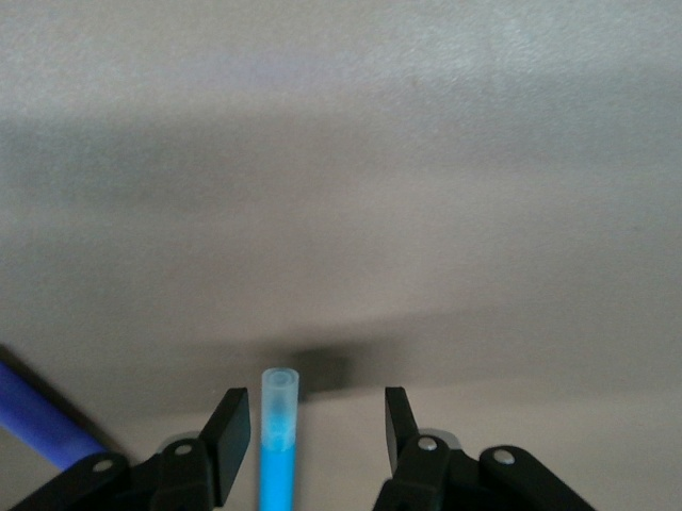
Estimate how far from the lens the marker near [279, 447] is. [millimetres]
176mm
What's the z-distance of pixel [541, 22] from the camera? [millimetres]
142mm
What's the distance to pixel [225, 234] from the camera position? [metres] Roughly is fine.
0.16m
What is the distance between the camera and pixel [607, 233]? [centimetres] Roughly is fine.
17cm
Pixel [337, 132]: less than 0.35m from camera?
yes
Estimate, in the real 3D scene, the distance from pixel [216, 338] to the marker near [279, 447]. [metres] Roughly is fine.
0.05m
